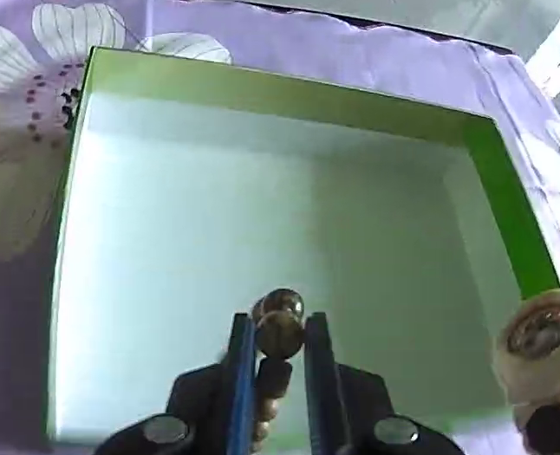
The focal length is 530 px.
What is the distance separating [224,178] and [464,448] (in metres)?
0.231

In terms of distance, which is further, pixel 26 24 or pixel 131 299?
pixel 26 24

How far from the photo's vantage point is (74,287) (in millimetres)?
271

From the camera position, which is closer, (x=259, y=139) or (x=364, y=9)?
(x=259, y=139)

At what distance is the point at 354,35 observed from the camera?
0.492 meters

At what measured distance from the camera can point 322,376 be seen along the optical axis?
10.0 cm

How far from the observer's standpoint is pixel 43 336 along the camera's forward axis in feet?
0.830

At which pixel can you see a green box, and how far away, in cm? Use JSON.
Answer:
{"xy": [503, 190], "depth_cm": 34.5}

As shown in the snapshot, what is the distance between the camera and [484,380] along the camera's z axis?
0.323m

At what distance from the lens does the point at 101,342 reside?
0.856 ft

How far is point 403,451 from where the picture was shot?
7.8 centimetres

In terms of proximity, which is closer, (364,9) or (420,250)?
(420,250)

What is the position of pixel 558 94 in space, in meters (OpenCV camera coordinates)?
(0.940, -0.436, 1.577)

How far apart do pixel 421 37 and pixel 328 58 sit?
0.146 metres

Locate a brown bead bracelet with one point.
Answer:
(279, 324)

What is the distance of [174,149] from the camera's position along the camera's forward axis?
0.342m

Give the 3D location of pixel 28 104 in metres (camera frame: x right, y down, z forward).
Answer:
(-0.169, -0.081, 0.323)

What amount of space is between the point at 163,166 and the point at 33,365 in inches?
5.89

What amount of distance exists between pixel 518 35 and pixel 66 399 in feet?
6.329
